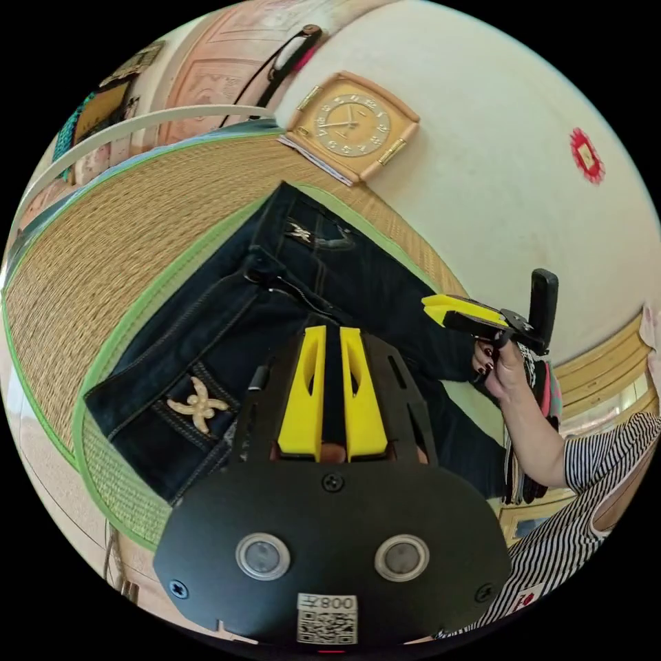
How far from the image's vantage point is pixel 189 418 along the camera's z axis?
0.448ft

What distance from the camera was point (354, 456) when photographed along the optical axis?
6.0cm

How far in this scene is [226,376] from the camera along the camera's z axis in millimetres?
172

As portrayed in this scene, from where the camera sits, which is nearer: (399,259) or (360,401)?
(360,401)

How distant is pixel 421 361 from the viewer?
0.373 m

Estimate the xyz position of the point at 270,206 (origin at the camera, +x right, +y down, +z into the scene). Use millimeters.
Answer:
(-107, -219, 272)

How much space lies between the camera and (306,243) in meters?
0.298

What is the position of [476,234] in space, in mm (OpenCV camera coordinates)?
(635, -460, 657)

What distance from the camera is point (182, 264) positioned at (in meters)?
0.185

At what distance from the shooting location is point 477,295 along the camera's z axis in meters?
0.888

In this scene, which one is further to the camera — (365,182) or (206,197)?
(365,182)

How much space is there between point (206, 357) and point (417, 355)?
35.8 centimetres

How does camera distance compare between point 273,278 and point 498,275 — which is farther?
point 498,275

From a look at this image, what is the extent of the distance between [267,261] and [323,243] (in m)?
0.140

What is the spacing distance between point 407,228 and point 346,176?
32.6 centimetres

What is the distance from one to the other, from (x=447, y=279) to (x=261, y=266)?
0.799 meters

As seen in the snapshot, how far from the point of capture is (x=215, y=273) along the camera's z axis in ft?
0.659

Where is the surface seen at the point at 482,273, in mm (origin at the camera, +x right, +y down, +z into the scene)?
(750, -326, 782)

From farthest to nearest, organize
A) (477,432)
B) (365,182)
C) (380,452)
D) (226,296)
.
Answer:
(365,182) → (477,432) → (226,296) → (380,452)

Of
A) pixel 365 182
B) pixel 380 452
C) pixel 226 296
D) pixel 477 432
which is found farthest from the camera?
pixel 365 182

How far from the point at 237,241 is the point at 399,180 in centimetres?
73.3

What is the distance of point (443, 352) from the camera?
17.80 inches

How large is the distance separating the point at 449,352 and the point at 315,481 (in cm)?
53.1
